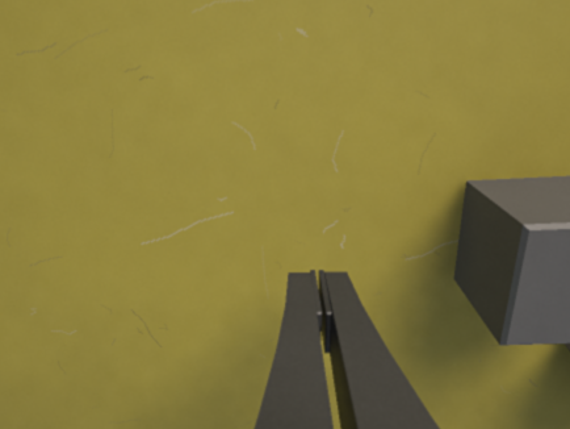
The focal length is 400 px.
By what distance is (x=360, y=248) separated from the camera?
0.140m

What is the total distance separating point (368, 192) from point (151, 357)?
0.109 metres

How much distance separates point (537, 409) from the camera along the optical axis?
0.168 m

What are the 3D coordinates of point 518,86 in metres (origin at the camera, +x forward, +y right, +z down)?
(0.119, 0.069, -0.038)

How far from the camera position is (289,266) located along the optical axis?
0.472 ft

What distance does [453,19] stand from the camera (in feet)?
0.369

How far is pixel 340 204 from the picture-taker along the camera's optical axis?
134mm

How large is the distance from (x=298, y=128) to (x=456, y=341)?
0.338ft

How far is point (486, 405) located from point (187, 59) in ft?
0.580

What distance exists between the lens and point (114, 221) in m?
0.138

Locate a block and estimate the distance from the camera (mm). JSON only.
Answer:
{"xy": [540, 258], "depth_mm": 99}

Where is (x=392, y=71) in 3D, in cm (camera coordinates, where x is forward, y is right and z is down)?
(11.8, 3.1, -4.2)

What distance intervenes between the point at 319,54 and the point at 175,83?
4.4 centimetres

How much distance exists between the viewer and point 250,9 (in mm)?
112

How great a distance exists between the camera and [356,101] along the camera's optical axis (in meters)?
0.121
